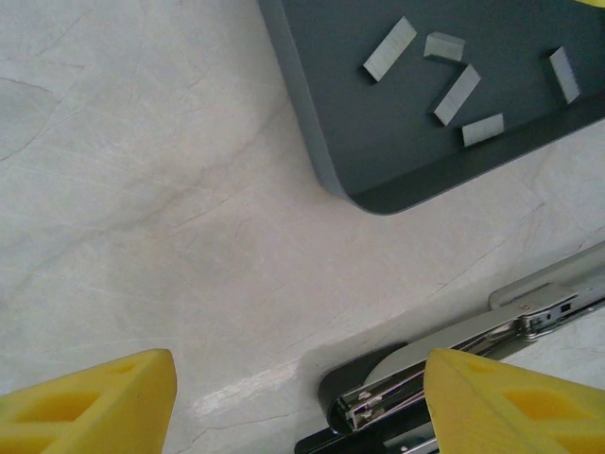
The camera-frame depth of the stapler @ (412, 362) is 209 millimetres.
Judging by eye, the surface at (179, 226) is 182 millimetres from the camera.
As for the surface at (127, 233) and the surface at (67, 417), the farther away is the surface at (127, 233).
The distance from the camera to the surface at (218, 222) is 188 millimetres.
